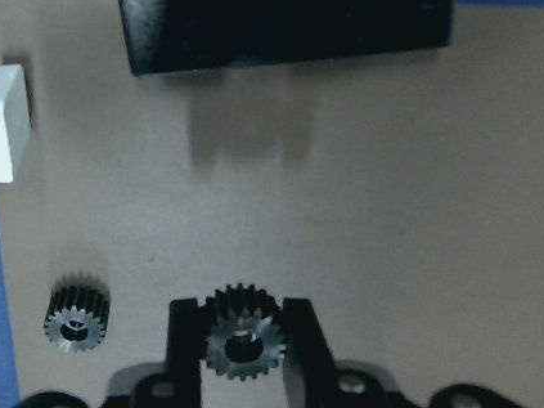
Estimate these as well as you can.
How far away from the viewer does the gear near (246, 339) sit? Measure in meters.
0.151 meters.
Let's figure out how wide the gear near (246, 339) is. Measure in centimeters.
1.8 centimeters.
